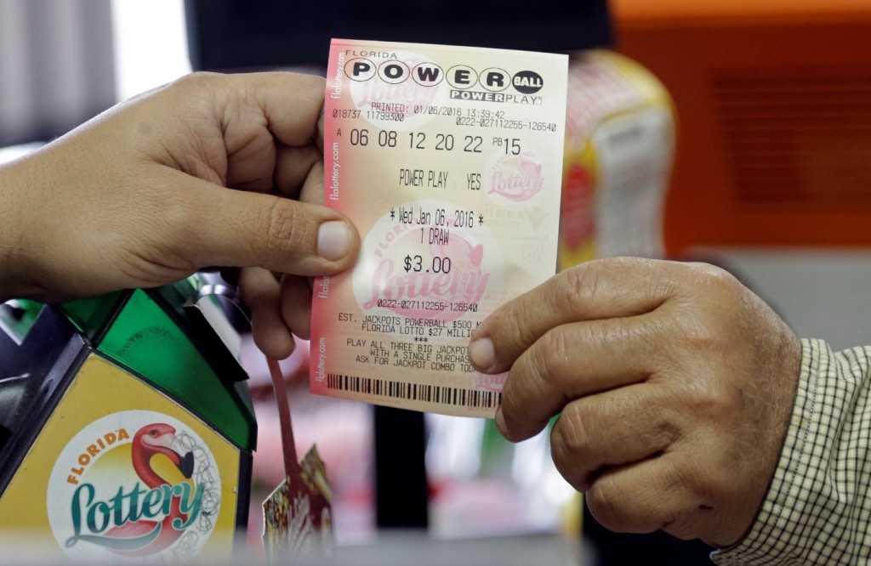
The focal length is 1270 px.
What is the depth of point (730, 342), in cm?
40.4
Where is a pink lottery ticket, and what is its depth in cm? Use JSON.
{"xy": [433, 214], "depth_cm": 43.2}
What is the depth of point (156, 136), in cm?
43.4
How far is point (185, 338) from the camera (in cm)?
42.7
